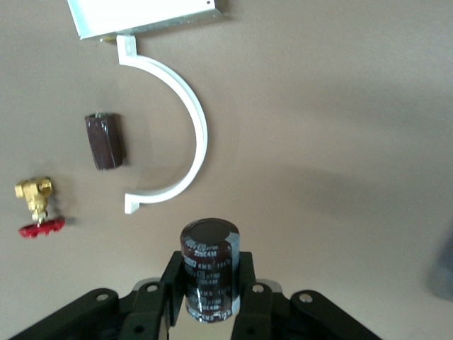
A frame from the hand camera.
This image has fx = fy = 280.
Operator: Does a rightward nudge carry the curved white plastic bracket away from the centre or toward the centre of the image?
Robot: toward the centre
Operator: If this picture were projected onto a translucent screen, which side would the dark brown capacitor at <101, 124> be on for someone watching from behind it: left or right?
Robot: right
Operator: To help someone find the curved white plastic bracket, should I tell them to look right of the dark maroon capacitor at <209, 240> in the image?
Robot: no
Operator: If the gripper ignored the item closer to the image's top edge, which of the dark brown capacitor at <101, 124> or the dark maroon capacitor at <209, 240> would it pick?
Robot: the dark maroon capacitor
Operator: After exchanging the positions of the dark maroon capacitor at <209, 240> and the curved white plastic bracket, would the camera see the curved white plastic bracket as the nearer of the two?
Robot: yes
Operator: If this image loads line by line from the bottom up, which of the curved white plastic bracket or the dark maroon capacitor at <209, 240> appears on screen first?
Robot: the dark maroon capacitor
